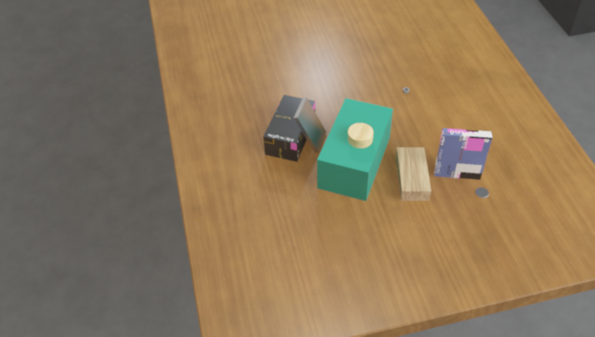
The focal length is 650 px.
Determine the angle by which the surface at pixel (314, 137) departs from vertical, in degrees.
around 25°
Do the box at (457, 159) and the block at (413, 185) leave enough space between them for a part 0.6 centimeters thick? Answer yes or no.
yes
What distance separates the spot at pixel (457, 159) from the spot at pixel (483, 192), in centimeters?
around 6.2 centimeters
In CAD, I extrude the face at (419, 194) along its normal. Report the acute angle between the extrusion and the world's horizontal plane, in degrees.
around 2°
